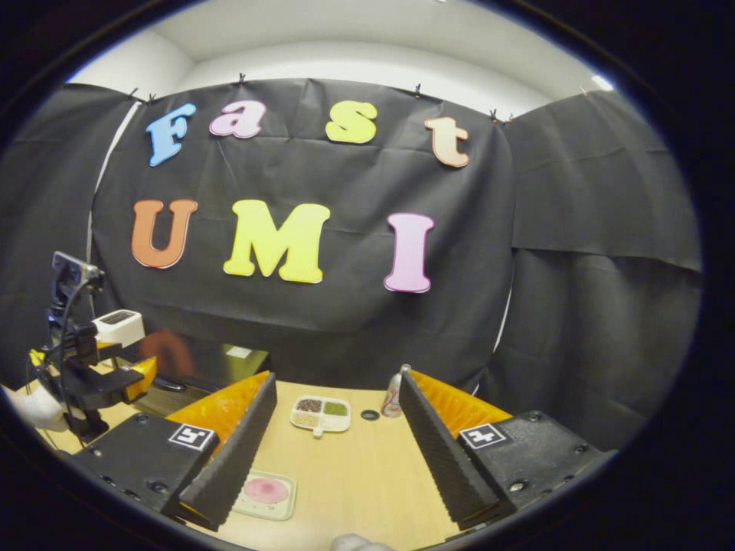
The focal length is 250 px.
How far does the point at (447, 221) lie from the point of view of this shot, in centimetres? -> About 80.3 centimetres.
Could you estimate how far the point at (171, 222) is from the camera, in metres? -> It's 0.682 metres away.
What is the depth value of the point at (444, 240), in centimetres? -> About 80.7 centimetres.
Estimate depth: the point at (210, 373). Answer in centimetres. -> Close to 38.0 centimetres.
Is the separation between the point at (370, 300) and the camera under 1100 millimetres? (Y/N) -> Y
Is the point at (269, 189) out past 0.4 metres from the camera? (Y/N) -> Y
